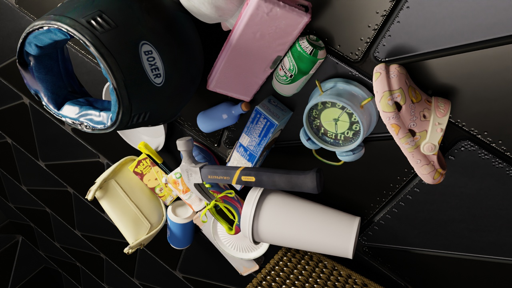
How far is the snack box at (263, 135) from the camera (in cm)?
73.7
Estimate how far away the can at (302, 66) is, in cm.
58.9
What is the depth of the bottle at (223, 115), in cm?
73.9
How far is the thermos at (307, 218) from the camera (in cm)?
74.6
